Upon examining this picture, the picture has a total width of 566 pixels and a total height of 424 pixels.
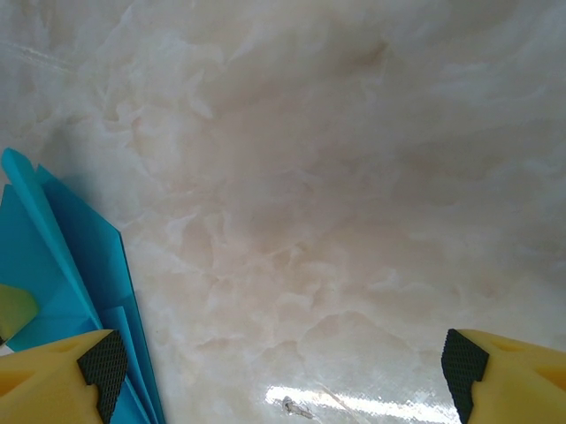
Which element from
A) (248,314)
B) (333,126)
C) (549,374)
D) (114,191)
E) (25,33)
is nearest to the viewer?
(549,374)

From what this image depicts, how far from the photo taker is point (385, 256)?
5.33 inches

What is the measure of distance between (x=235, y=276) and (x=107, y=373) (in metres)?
0.085

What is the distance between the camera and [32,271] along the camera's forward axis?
24.0 cm

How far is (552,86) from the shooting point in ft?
0.359

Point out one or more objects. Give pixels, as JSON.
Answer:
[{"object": "paper plane", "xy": [53, 256]}]

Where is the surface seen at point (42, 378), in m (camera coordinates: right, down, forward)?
(-0.047, 0.032, 0.067)

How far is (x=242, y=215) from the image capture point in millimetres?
165

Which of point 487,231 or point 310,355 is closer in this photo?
point 487,231

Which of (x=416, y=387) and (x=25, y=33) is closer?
(x=416, y=387)

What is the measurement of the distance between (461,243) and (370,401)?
73mm

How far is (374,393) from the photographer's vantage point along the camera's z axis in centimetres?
13.8

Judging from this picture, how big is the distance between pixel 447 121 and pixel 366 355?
3.74 inches

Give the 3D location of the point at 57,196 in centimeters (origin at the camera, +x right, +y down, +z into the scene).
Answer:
(-15.2, -1.3, 23.3)

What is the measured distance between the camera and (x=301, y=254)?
0.152 m

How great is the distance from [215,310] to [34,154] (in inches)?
7.29

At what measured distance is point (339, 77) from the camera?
0.142 meters

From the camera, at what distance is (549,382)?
0.069m
